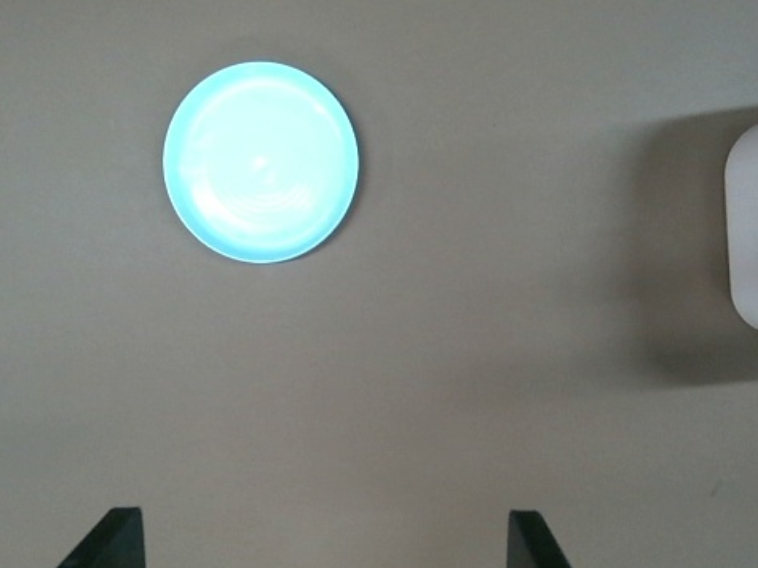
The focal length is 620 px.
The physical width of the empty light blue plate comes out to one hundred eighty-six millimetres.
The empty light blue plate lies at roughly five hundred ninety-one millimetres from the camera.
